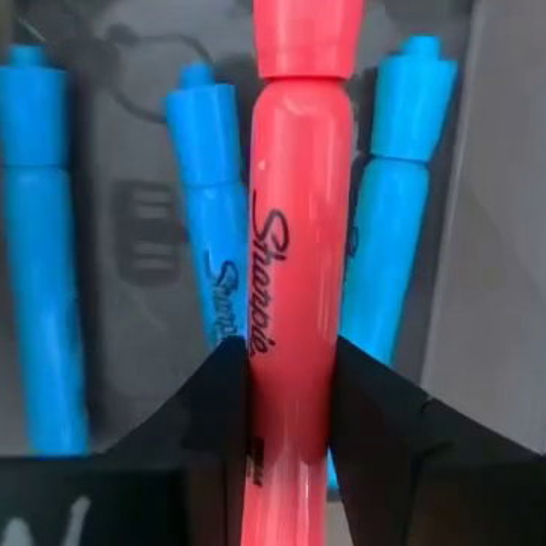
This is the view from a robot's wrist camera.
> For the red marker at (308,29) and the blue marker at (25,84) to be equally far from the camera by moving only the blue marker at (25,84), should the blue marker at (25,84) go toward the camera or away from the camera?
toward the camera
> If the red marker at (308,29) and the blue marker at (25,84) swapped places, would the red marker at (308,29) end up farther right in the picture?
no
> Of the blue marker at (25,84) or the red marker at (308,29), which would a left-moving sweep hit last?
the blue marker
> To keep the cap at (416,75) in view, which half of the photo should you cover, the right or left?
left
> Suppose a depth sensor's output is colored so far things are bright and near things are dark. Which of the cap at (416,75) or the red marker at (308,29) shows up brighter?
the cap
